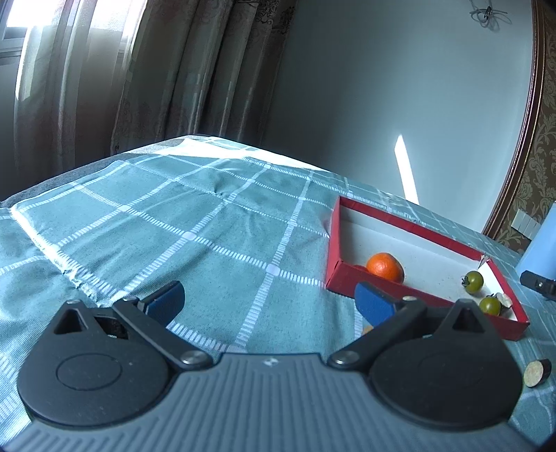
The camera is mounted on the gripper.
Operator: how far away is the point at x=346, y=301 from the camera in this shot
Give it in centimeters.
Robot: 22.7
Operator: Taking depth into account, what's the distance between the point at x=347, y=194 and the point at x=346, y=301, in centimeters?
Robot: 32.2
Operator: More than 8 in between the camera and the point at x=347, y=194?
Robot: yes
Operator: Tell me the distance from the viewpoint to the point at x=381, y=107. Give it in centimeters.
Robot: 103.2
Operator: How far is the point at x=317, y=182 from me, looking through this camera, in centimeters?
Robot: 51.6
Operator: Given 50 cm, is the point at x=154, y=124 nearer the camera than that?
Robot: no
